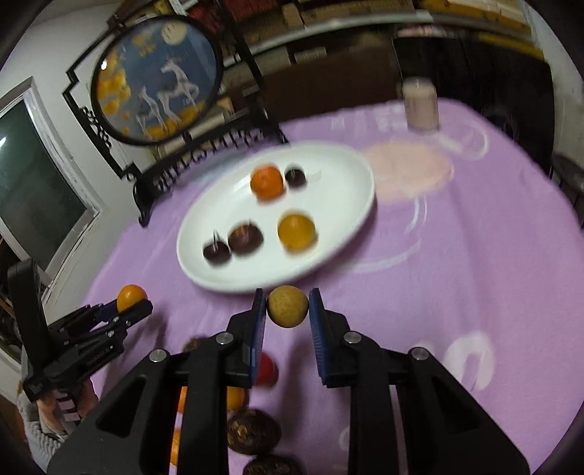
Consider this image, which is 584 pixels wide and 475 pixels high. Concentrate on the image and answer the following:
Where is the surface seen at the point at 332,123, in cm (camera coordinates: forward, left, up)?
(45.4, -9.8, 25.9)

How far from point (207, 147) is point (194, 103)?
0.109 metres

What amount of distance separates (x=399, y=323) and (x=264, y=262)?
0.470 ft

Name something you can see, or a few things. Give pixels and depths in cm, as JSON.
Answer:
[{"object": "pale cup", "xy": [420, 106], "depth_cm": 28.3}, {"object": "small yellow-brown fruit", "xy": [287, 305], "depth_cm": 11.7}, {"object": "round painted screen", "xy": [157, 79], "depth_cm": 31.2}]

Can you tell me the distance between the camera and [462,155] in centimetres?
23.9

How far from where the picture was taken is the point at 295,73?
0.865 m

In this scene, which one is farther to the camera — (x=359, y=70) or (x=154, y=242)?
(x=359, y=70)

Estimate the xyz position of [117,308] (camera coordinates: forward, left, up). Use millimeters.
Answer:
(186, 190, -77)

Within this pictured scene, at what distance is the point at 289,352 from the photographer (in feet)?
0.536

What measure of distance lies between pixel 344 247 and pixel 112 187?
143.2cm

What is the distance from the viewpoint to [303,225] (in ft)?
0.676

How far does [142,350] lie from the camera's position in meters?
0.206

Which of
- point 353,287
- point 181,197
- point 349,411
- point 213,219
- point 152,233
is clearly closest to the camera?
point 349,411

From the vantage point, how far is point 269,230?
0.870 feet

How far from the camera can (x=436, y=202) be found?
0.676 feet

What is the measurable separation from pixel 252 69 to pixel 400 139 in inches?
12.59

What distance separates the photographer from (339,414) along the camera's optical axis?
11.6cm

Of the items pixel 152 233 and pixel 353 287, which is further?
pixel 152 233
